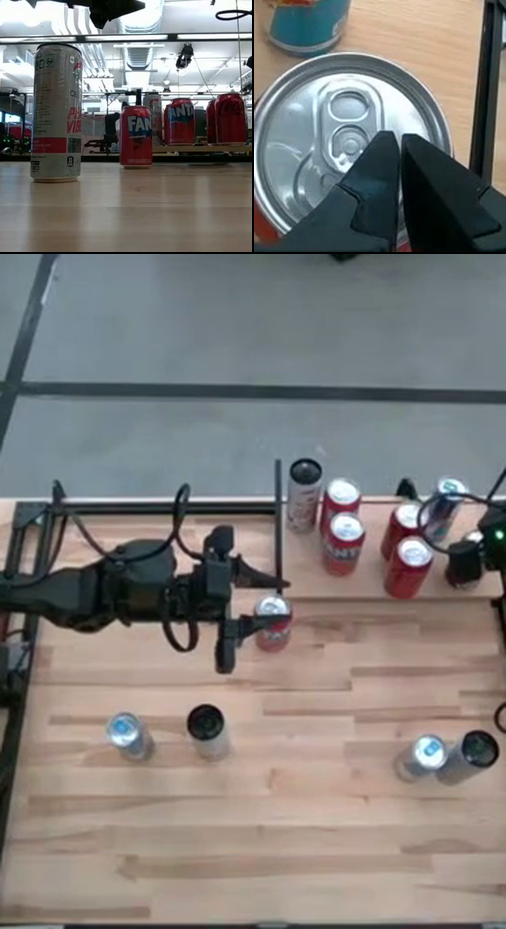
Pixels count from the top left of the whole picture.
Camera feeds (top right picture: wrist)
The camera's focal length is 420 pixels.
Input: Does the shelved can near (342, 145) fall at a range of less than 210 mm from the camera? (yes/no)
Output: Yes
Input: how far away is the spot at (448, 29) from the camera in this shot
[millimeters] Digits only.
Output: 265
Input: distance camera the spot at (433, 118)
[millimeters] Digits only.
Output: 121
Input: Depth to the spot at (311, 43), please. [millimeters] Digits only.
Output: 227
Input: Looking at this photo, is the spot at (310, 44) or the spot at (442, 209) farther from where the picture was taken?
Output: spot at (310, 44)
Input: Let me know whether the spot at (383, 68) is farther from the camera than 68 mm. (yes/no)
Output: Yes
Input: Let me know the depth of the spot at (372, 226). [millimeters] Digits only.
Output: 64
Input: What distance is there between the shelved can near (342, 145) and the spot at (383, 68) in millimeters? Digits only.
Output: 26
